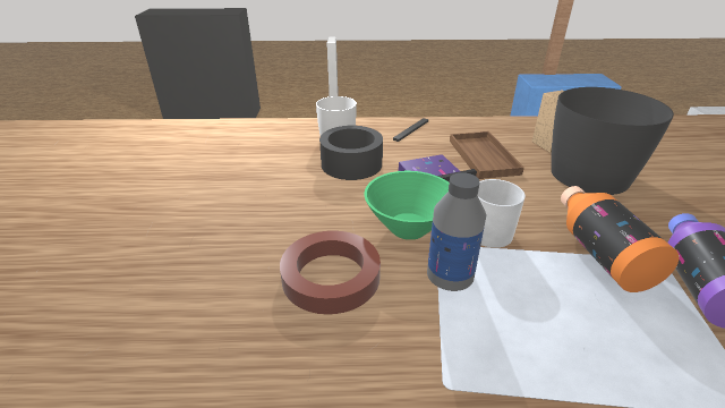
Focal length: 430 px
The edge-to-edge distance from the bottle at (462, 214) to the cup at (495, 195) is 1.7 inches.
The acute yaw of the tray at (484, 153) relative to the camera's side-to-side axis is 80°.
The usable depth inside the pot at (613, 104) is 4.6 inches.
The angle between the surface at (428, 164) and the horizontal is 0°.
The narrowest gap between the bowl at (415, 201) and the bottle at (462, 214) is 0.4 inches.
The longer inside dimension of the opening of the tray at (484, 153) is 5.3 inches.
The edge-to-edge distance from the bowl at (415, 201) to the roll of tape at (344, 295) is 1.2 inches.
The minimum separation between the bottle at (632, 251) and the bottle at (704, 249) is 0.3 inches.
